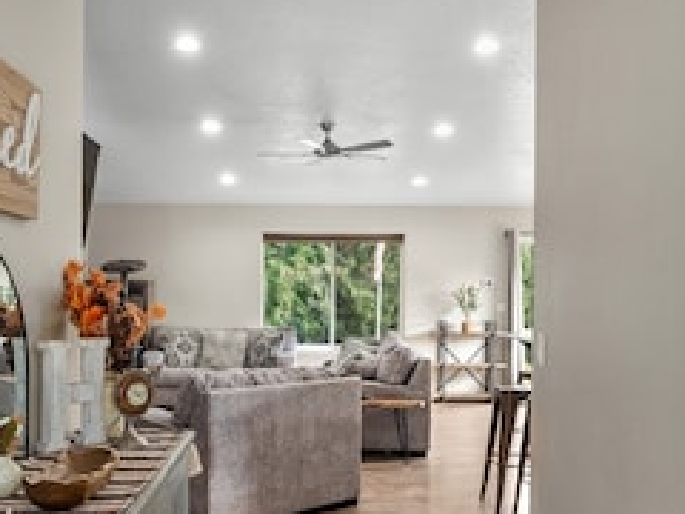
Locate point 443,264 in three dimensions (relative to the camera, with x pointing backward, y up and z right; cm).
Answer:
(-1134, -11, 129)

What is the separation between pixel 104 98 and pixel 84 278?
16.7 feet

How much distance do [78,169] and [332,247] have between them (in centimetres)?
848

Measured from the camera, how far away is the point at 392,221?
1136 centimetres

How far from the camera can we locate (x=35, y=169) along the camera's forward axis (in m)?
2.57

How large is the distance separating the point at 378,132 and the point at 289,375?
3524mm

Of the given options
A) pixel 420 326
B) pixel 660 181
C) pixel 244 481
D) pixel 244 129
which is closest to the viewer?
pixel 660 181

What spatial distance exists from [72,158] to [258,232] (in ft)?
26.9

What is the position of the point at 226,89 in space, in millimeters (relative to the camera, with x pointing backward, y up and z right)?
(-7353, 1406, -1001)

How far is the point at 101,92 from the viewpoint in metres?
7.40

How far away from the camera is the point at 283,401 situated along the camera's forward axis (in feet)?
16.9

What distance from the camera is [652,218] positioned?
2.22 m

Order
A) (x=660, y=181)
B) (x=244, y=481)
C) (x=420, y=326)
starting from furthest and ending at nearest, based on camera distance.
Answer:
(x=420, y=326), (x=244, y=481), (x=660, y=181)

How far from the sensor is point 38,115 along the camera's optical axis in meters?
2.60

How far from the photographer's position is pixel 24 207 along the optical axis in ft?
8.12

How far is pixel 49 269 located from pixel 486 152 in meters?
6.87

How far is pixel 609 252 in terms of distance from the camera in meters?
2.51

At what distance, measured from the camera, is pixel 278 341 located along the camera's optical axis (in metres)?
9.88

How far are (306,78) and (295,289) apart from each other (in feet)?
15.6

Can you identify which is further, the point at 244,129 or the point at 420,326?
the point at 420,326

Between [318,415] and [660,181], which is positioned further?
[318,415]

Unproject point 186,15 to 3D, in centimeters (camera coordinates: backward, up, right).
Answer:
(-601, 166, -109)

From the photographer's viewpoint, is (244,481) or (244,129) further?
(244,129)
